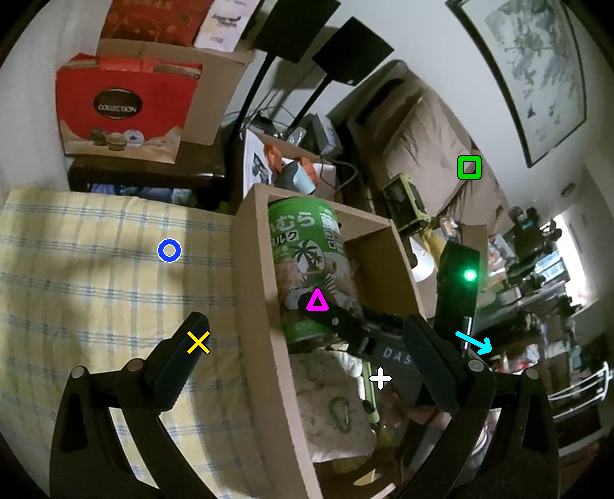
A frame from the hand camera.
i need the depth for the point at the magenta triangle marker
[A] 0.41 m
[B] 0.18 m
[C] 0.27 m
[B]
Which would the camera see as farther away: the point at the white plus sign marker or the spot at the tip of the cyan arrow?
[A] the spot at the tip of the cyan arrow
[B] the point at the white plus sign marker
[A]
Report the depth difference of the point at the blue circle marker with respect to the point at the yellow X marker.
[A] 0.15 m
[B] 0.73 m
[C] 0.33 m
[A]
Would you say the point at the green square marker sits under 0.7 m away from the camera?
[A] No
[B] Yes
[A]
